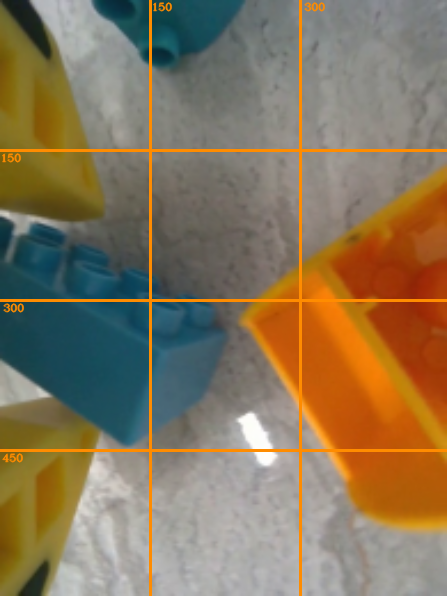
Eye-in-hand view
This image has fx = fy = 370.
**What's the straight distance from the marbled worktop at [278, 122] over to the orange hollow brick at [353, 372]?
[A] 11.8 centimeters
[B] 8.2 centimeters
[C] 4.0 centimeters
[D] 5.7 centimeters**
[D]

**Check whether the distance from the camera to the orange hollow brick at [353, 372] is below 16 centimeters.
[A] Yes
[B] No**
[A]

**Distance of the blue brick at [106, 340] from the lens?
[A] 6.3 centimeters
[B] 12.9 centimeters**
[A]

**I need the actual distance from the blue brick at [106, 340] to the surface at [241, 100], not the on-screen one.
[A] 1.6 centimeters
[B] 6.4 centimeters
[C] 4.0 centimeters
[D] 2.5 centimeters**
[B]

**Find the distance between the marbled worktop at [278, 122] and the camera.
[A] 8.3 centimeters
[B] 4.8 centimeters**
[A]

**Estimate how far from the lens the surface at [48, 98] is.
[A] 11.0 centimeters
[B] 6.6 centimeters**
[B]

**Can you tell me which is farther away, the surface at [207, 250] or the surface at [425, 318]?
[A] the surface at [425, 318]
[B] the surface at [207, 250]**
[B]

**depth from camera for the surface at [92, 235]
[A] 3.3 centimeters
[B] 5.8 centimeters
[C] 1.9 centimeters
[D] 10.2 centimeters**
[D]

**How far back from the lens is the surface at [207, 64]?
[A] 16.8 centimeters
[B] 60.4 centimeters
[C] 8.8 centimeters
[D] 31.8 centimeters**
[C]

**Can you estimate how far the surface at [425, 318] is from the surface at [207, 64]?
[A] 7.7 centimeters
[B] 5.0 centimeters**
[A]

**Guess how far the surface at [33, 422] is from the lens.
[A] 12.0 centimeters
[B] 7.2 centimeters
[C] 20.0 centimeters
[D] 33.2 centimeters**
[B]

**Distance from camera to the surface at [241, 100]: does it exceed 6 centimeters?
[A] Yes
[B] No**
[A]

